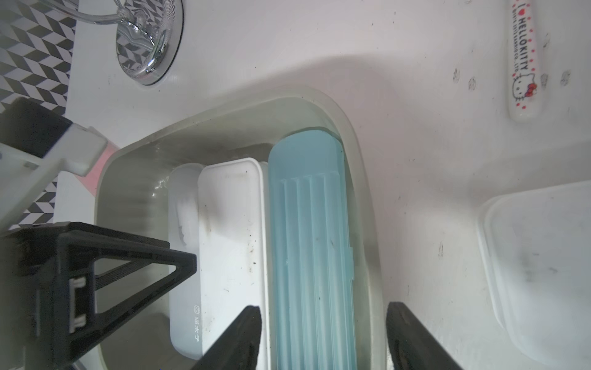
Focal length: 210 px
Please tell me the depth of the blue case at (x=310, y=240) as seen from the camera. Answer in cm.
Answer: 17.1 cm
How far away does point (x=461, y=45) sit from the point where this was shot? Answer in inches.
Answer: 6.3 in
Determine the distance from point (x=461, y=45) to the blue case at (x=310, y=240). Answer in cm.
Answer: 18.6 cm
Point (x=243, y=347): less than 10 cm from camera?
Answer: yes
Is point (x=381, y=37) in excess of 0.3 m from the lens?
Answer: no
